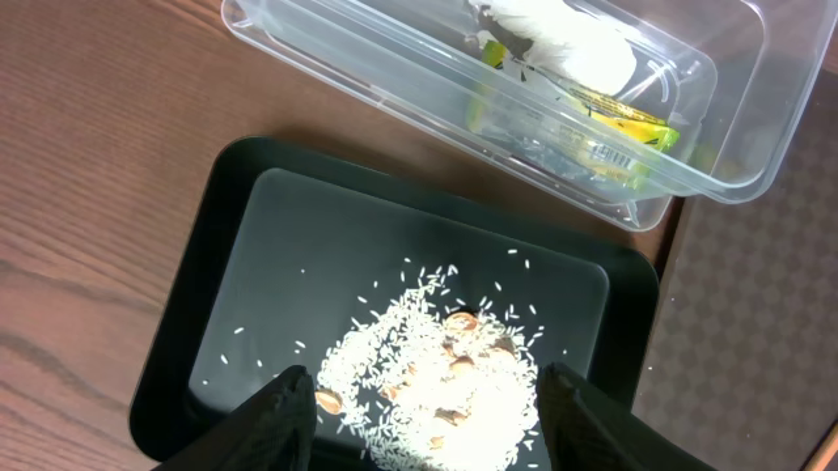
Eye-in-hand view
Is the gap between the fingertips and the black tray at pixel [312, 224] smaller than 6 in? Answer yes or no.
No

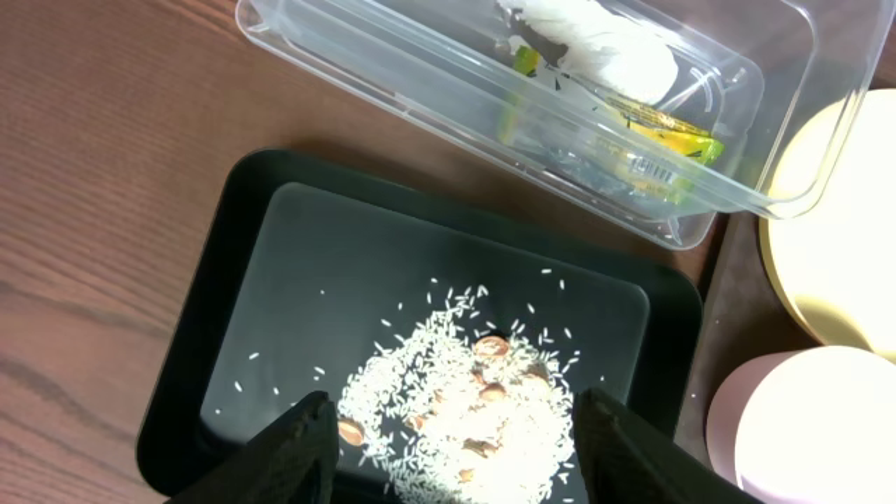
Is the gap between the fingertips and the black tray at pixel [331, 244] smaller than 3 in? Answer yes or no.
No

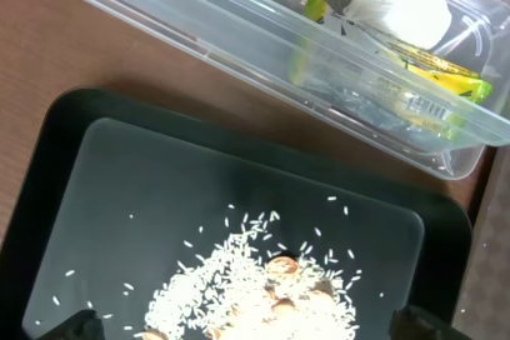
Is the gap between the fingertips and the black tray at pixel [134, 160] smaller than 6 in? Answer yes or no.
No

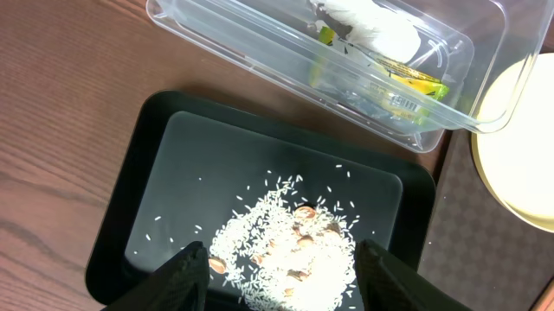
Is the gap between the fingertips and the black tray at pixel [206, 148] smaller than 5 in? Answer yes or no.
No

